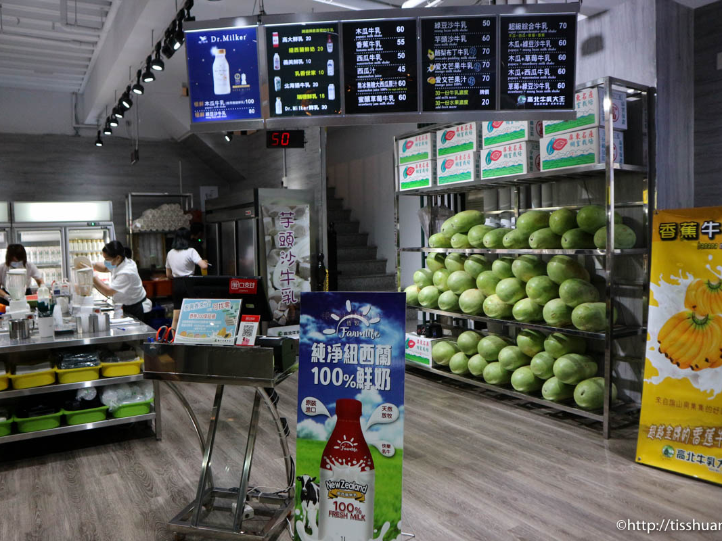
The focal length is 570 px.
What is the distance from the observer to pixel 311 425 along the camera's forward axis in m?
2.41

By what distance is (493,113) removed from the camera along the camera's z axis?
3226 mm

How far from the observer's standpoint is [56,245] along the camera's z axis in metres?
8.66

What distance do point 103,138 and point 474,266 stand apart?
23.9 feet

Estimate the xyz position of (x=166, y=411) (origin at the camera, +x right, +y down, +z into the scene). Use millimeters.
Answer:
(-1687, 1221, 4950)

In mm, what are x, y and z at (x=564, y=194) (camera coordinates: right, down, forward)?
(1710, -639, 4832)

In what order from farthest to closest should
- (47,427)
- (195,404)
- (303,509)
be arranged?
1. (195,404)
2. (47,427)
3. (303,509)

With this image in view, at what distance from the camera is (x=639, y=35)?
4155 mm

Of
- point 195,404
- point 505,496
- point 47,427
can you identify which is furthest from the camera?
point 195,404

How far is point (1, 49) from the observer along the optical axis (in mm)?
7105

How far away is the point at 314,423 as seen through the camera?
2410mm

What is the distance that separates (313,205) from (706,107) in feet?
16.0

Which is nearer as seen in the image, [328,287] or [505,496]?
[505,496]

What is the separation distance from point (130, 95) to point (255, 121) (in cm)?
462

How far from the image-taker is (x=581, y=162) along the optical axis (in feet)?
13.5

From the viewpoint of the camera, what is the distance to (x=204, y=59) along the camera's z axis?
3215mm

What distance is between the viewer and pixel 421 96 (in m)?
3.23

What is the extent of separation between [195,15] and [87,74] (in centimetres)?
345

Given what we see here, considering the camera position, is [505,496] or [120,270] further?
[120,270]

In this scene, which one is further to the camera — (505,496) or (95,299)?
(95,299)

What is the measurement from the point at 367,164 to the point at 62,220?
15.6 ft

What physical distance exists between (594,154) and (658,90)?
659mm

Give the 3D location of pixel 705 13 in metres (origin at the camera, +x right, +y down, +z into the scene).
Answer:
(2.50, -1.87, 4.19)
